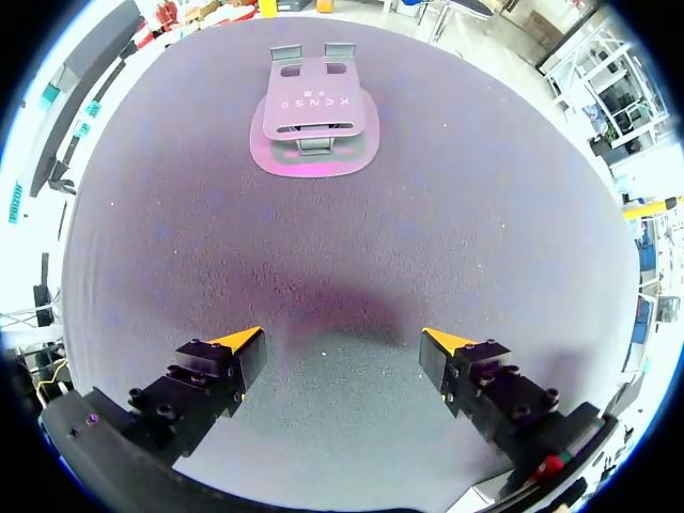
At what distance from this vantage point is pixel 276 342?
0.11 m

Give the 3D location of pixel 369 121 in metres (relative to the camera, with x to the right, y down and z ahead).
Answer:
(0.017, -0.085, 0.130)

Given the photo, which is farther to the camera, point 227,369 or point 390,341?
point 390,341

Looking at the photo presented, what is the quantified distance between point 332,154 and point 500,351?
0.13m

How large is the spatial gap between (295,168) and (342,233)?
0.05 meters

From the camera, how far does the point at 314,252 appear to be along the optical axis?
12.0cm

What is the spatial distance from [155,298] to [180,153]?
0.336 ft

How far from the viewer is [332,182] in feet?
0.41

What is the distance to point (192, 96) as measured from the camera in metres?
0.12

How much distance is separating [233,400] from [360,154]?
14.0 centimetres

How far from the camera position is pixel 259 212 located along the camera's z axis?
120 millimetres

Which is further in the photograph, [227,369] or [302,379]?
[302,379]

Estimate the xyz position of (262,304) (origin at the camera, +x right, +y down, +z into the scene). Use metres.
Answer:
(-0.044, 0.029, 0.115)

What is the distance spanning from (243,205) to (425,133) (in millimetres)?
128

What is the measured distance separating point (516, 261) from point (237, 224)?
18.9 centimetres

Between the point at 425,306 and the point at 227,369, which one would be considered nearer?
the point at 227,369

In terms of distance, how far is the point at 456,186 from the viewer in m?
0.13

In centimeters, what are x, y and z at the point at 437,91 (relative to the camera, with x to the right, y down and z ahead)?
(7.7, -13.1, 13.9)

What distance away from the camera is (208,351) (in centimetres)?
6.4

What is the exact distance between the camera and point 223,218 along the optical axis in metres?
0.12

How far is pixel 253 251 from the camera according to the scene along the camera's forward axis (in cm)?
11.8
